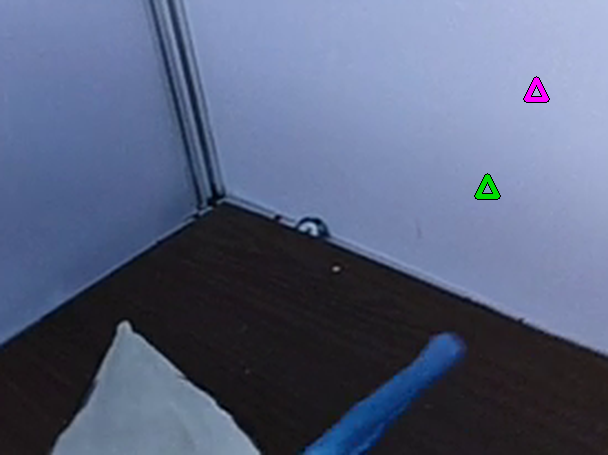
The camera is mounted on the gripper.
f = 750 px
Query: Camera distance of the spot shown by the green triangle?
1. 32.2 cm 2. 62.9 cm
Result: 2
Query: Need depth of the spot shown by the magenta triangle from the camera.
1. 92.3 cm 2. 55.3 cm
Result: 2
